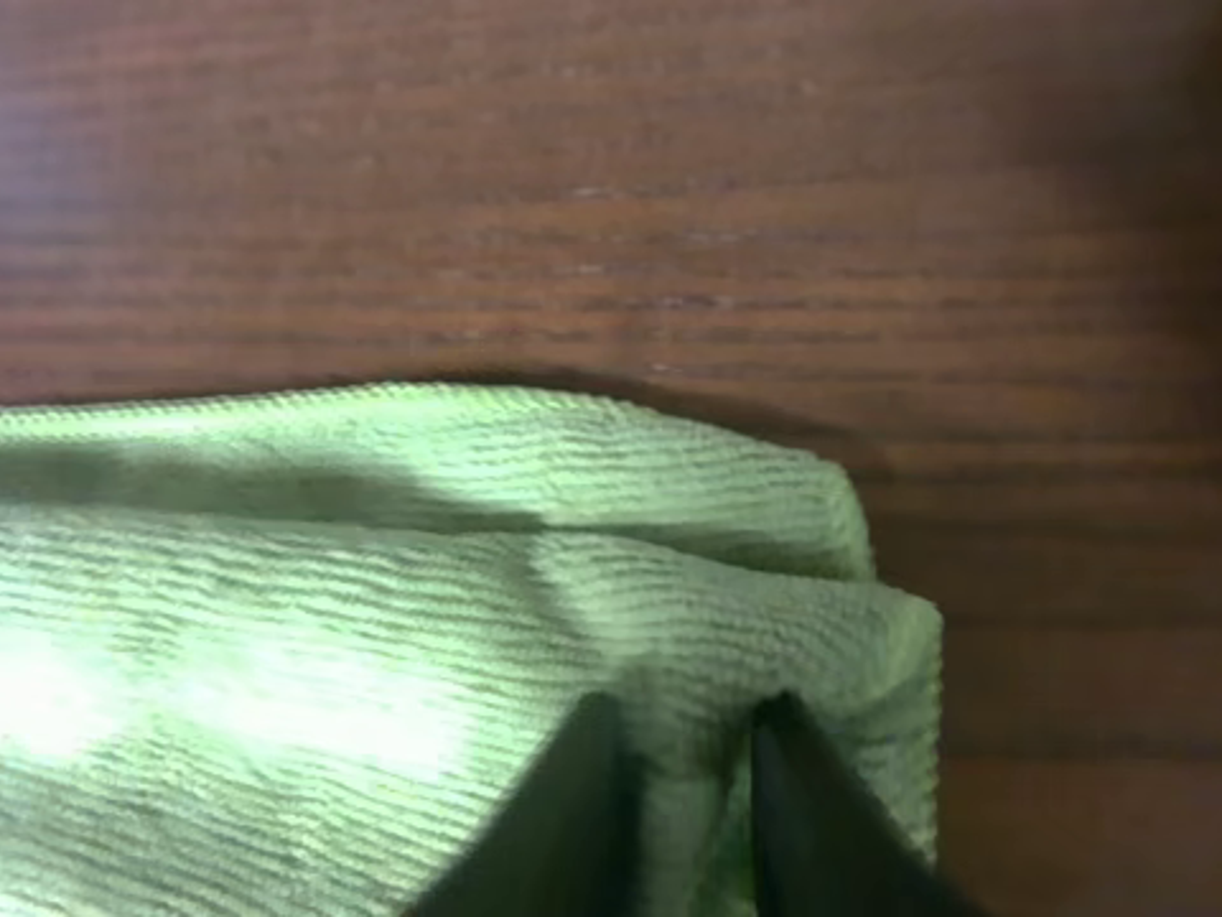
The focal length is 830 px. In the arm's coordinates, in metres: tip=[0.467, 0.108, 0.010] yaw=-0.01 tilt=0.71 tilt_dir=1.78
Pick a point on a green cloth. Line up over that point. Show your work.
Green cloth: at (255, 615)
Where the gripper would land: (673, 758)
Error right in the image ≈ -0.055 m
Error up in the image ≈ 0.016 m
Image right, in the arm's axes = (cos(yaw), sin(yaw)) = (cos(-0.01), sin(-0.01)) = (1.000, -0.010)
Image up, in the arm's axes = (-sin(yaw), cos(yaw)) = (0.010, 1.000)
Move = error right × image right + error up × image up = -0.055 × (1.000, -0.010) + 0.016 × (0.010, 1.000) = (-0.055, 0.017) m
Target = tip + move = (0.467, 0.108) + (-0.055, 0.017) = (0.412, 0.125) m
Length of the move = √((-0.055)² + 0.017²) = 0.058 m
Lined up to begin with (within 0.02 m)? 0.058 ≥ 0.02, so no
